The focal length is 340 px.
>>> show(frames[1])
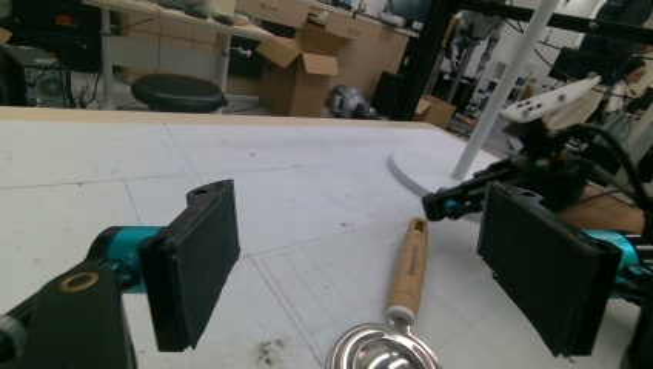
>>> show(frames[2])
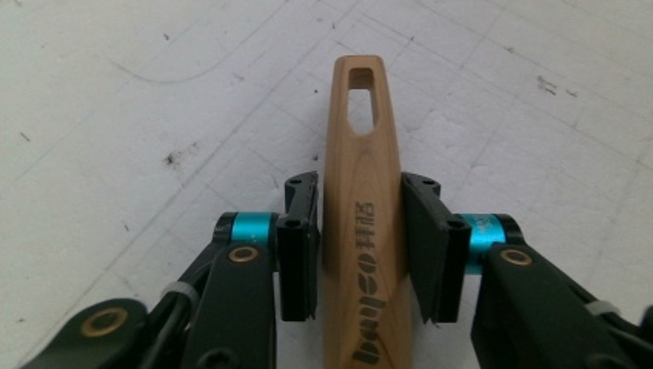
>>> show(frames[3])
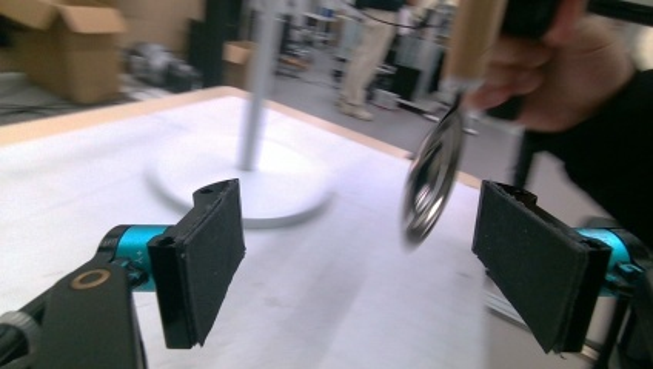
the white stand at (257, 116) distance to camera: 36.9 centimeters
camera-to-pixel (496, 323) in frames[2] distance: 6.2 centimeters
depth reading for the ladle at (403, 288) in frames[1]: 24.5 centimeters
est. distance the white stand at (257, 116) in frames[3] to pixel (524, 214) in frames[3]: 32.4 centimeters
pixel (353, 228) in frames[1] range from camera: 32.9 centimeters
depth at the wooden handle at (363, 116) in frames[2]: 11.9 centimeters
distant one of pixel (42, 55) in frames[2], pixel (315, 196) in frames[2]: Pixel (42, 55) in frames[2]
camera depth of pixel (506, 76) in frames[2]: 13.3 centimeters
